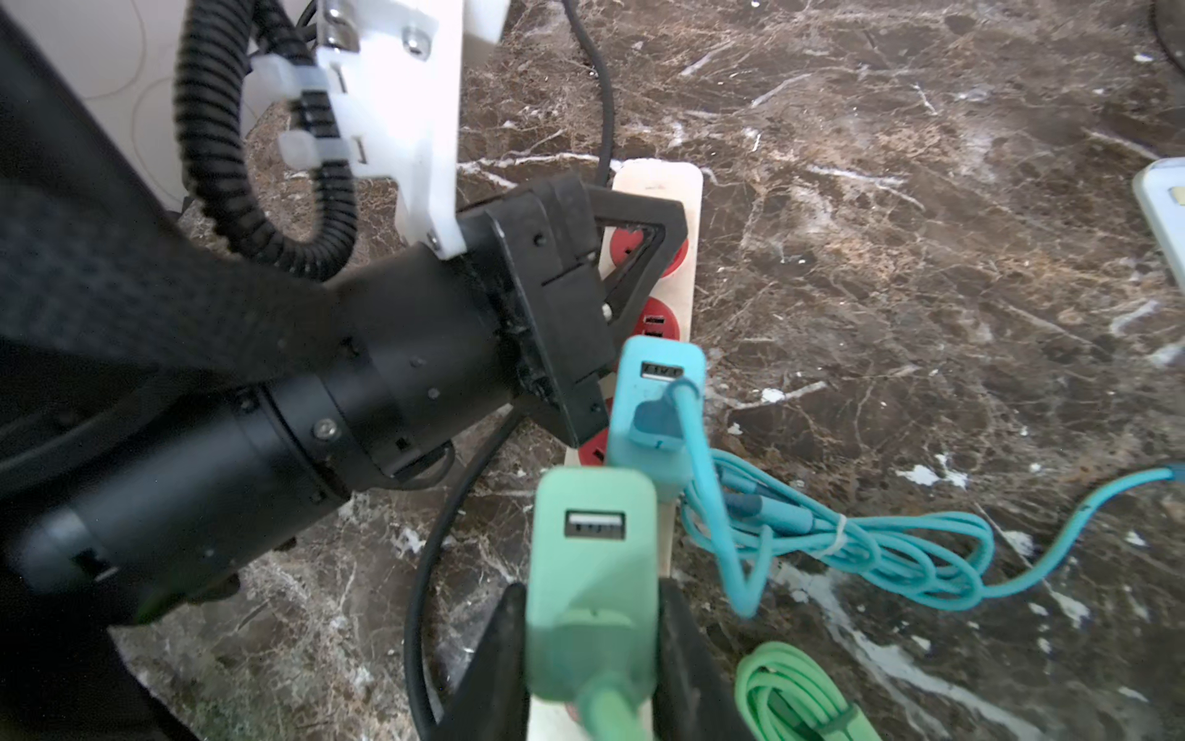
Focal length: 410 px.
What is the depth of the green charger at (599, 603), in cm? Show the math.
Physical size ≈ 2.4 cm
Edge pixels: (527, 601), (658, 605)
Apparent size = √((658 - 527)² + (605 - 601)²) = 131 px
Depth = focal length × physical size / apparent size = 410 × 2.4 / 131 = 7.5 cm
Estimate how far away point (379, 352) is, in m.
0.107
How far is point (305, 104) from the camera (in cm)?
10.3
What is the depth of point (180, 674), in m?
0.196
